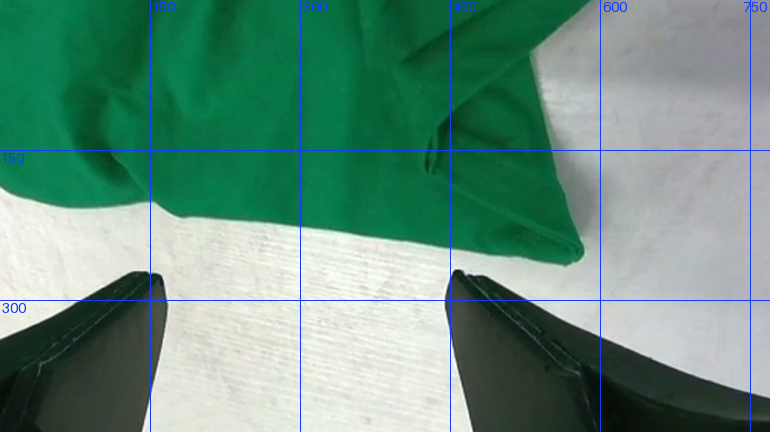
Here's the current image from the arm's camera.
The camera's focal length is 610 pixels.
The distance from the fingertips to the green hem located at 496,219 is 10.5 centimeters.
